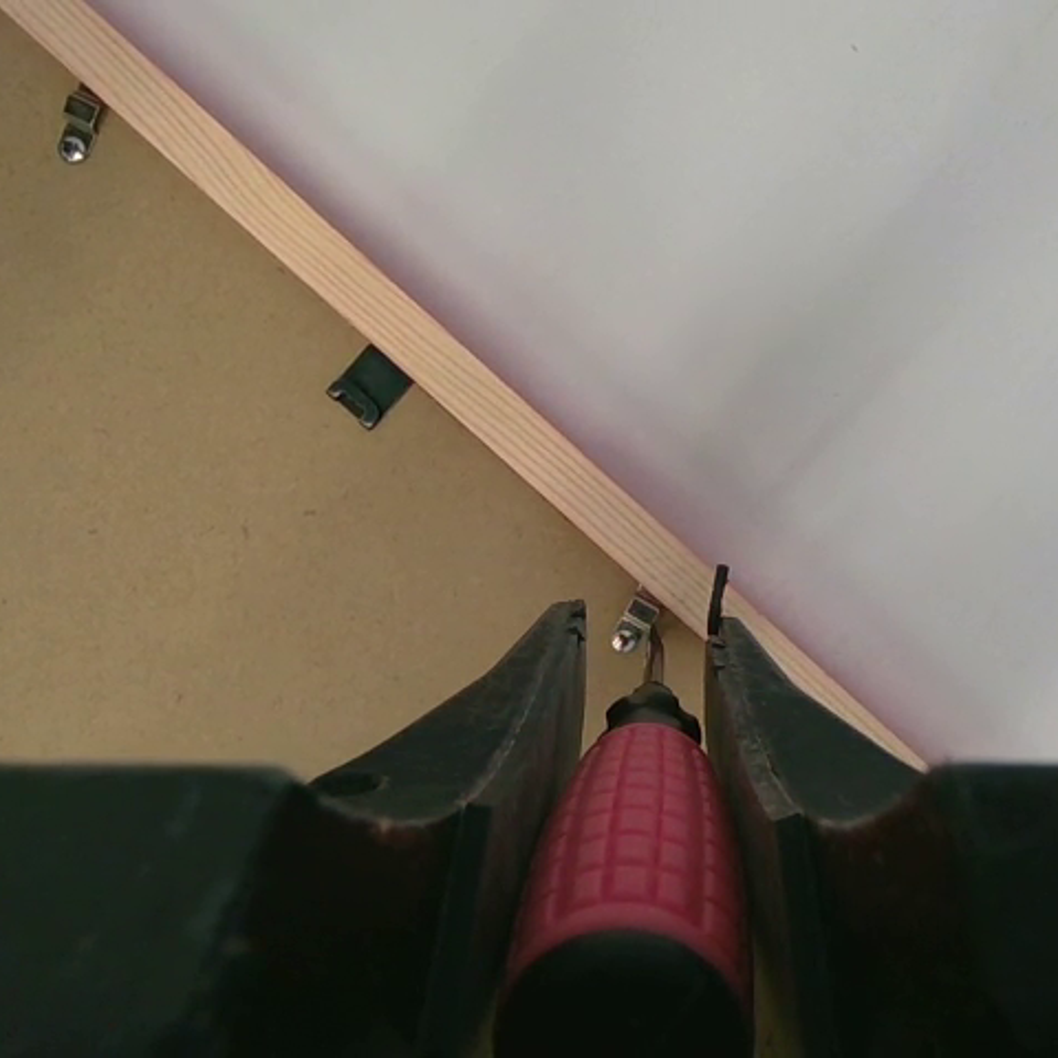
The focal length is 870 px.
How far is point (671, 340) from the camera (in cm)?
22.5
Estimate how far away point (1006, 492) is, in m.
0.232
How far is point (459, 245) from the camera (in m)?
0.221
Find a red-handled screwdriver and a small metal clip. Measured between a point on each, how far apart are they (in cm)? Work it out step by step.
Red-handled screwdriver: pixel (627, 959), depth ≈ 7.3 cm
Small metal clip: pixel (84, 109), depth ≈ 20.3 cm
Difference in the image plane ≈ 19.1 cm
Depth difference = 20.3 - 7.3 = 13.0 cm
Straight-line distance = sqrt(difference in the image plane^2 + depth difference^2) = sqrt(19.1^2 + 13.0^2) = 23.1 cm
